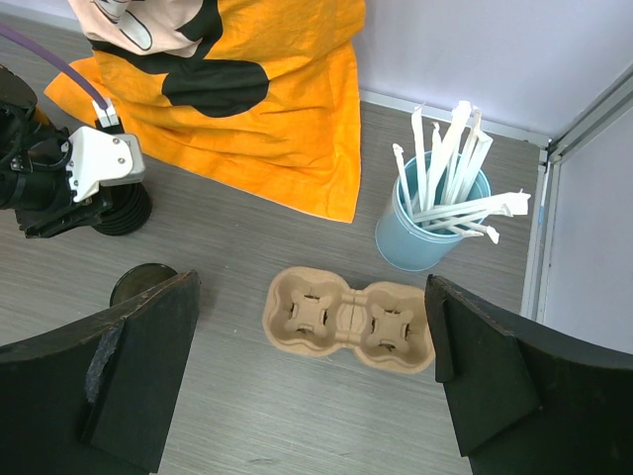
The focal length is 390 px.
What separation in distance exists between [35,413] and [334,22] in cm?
47.2

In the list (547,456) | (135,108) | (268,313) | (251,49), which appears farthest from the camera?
(135,108)

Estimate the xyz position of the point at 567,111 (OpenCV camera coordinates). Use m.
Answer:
(0.384, -0.194, 0.591)

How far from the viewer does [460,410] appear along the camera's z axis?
0.112 metres

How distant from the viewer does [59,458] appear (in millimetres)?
73

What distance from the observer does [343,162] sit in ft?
1.941

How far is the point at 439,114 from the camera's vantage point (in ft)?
2.131

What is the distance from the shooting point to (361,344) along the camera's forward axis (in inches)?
18.32

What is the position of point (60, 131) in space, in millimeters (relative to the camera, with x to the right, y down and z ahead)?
(-250, -103, 373)

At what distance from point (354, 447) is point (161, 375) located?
44.2cm

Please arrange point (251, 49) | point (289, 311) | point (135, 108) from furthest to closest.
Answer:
point (135, 108)
point (289, 311)
point (251, 49)

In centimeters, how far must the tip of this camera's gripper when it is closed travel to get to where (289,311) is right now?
36.7

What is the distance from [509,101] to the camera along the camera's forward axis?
60.5 cm

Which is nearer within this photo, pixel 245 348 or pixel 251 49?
pixel 251 49

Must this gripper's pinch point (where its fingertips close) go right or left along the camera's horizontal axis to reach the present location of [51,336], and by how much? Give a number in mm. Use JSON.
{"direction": "left", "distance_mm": 55}

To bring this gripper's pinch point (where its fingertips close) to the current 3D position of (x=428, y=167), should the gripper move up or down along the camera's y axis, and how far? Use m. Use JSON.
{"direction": "up", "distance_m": 0.099}

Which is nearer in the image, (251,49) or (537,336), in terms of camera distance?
(537,336)

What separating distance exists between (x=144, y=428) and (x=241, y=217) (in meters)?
0.490

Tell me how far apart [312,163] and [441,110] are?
251 millimetres

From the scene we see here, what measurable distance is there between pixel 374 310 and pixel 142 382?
16.82 inches

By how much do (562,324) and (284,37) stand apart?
0.498 meters

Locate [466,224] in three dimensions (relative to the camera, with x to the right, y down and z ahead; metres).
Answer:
(0.157, -0.014, 0.409)

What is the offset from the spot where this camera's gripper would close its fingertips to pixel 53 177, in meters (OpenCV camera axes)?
(-0.245, -0.074, 0.210)

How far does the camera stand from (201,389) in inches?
19.83

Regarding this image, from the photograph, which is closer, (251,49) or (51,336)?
(51,336)

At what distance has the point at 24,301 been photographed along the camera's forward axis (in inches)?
21.16

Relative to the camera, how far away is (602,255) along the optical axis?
18.40 inches
